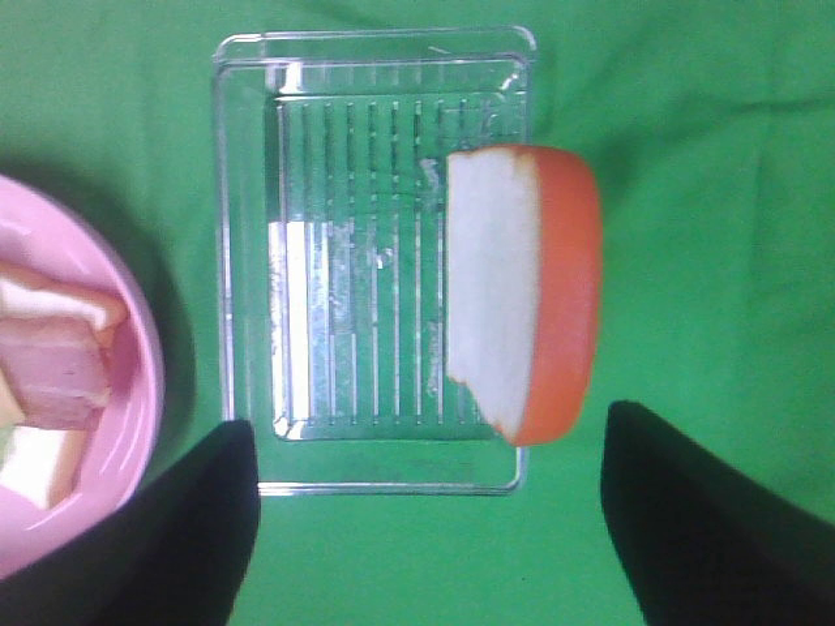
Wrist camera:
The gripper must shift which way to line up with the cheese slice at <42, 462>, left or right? left
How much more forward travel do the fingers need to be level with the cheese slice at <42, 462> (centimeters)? 17.3
